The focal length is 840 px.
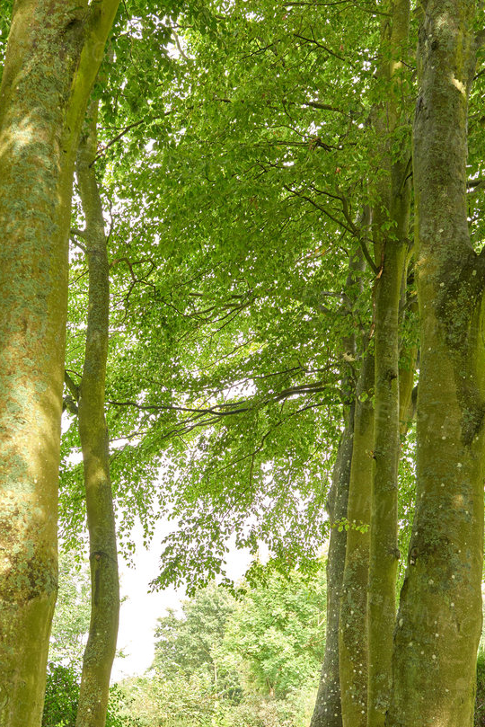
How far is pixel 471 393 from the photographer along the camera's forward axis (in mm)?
6868

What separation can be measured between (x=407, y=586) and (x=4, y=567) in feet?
12.0

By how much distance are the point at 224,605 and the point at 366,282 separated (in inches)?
1084

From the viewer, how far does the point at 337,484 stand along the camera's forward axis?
14289 millimetres

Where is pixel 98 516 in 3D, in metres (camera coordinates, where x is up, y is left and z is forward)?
(-1.69, 1.60, 9.10)

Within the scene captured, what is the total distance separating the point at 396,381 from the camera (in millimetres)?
8847

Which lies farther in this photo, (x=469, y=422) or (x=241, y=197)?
(x=241, y=197)

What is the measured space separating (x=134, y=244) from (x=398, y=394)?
4.80 metres

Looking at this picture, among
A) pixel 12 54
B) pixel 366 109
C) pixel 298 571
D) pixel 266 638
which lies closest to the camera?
pixel 12 54

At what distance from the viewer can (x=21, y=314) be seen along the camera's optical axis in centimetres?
439

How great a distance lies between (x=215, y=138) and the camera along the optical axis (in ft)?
32.3

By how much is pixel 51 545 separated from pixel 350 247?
359 inches

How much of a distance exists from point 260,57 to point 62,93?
5.28 m

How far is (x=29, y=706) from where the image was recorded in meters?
3.97

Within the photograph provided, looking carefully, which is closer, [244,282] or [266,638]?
[244,282]

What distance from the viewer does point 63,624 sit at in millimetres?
47723

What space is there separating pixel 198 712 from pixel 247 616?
3.47 metres

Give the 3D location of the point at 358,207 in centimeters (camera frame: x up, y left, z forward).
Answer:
(191, -142, 1061)

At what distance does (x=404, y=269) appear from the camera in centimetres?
971

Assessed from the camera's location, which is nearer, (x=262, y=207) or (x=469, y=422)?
(x=469, y=422)

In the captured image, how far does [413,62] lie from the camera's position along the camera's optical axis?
9.46 m

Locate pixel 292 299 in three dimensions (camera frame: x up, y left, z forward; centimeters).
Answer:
(96, -75, 1309)

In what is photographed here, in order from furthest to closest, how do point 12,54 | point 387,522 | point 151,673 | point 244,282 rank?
point 151,673
point 244,282
point 387,522
point 12,54
